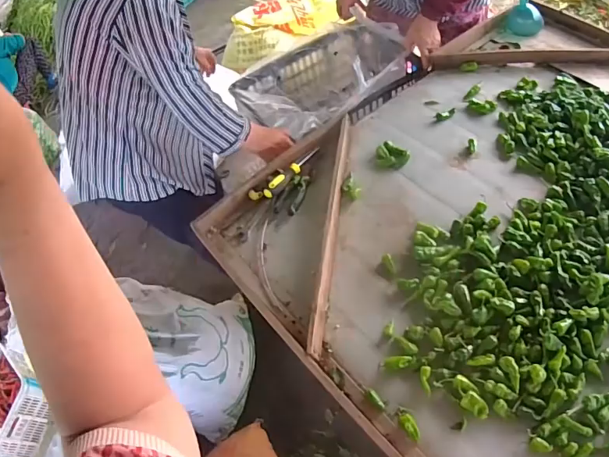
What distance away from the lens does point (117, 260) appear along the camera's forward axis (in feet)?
6.266

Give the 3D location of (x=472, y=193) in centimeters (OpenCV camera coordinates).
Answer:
(33.1, -7.4, 91.1)

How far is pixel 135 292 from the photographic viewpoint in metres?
1.301

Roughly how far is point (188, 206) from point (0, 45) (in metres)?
2.158

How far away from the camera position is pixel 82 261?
0.275 metres

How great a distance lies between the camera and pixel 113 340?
29.5cm

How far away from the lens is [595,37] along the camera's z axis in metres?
1.131

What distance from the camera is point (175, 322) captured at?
1.253 metres

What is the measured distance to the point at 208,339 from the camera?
4.229ft

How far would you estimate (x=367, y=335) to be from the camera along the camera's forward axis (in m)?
0.797

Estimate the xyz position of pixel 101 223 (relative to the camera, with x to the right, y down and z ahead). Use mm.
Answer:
(-956, -46, 2125)

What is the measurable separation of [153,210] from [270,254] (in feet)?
1.319

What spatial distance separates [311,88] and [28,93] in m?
2.152

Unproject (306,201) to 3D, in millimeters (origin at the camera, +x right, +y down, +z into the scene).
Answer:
(4, -56, 1003)

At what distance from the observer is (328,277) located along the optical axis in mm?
878
